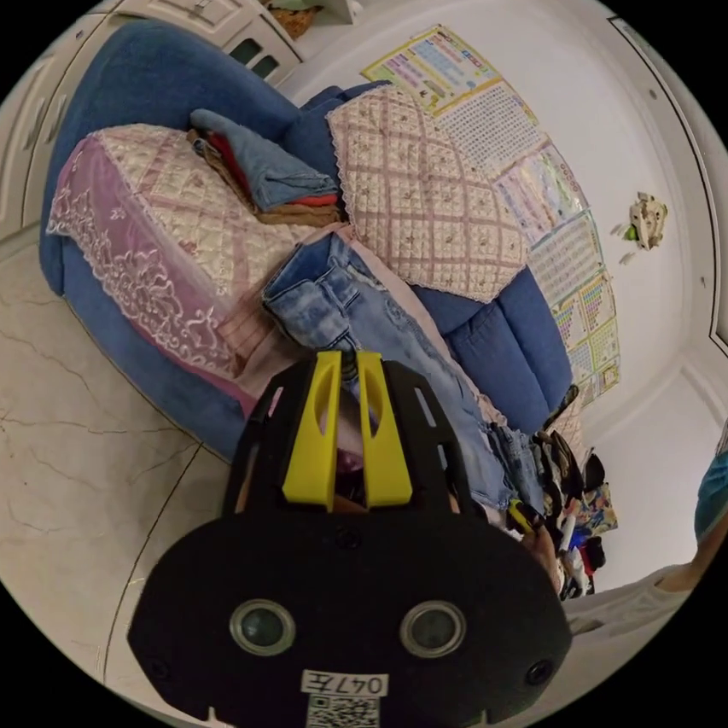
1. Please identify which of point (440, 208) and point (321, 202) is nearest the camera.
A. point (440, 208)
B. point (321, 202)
B. point (321, 202)
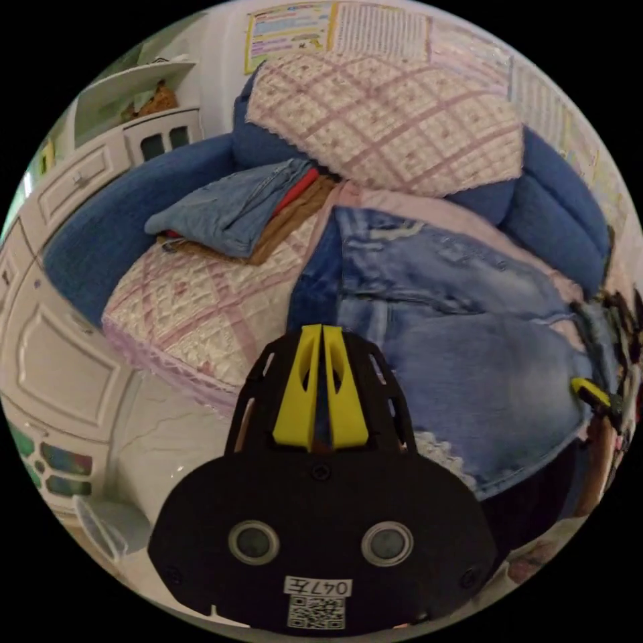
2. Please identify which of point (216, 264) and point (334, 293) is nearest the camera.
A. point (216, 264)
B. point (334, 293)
B. point (334, 293)
